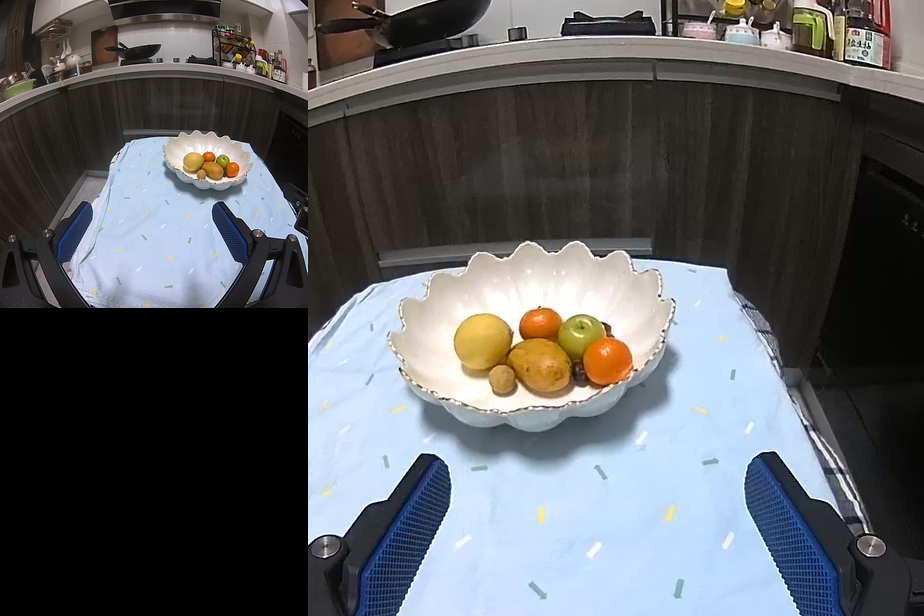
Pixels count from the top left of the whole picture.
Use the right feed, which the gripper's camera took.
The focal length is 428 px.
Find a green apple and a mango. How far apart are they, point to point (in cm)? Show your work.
Green apple: pixel (580, 335), depth ≈ 41.0 cm
Mango: pixel (540, 367), depth ≈ 38.6 cm
Offset across the image ≈ 4.6 cm
Depth offset = 41.0 − 38.6 = 2.4 cm
Straight-line distance = √(offset across the image² + depth offset²) = √(4.6² + 2.4²) = 5.2 cm
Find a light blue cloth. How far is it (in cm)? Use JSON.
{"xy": [577, 556], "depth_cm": 27.4}
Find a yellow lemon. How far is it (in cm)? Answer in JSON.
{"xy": [483, 341], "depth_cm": 40.3}
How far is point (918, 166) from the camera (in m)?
0.47
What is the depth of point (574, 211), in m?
0.78
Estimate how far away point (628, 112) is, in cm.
66.2
